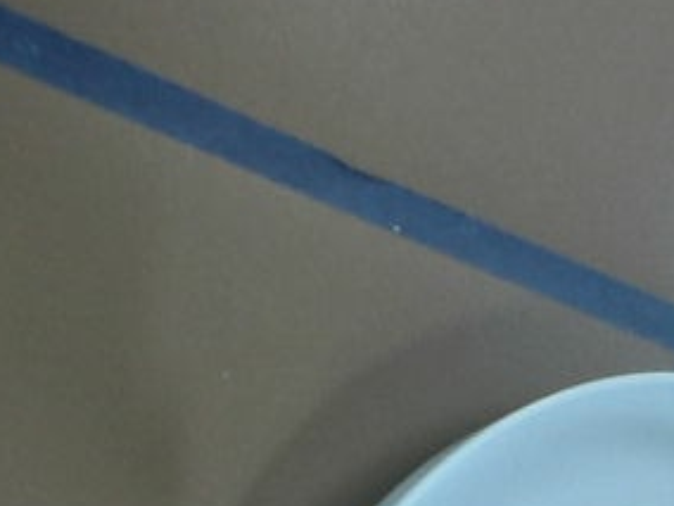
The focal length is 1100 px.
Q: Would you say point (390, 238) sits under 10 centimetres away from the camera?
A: No
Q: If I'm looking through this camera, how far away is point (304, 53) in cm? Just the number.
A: 21.2
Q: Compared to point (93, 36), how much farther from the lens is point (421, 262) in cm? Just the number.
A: 3.2
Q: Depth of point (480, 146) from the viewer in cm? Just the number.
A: 23.0
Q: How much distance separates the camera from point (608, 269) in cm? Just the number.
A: 24.6
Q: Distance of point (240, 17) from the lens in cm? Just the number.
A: 20.5
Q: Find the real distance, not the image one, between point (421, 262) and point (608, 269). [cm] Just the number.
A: 4.7
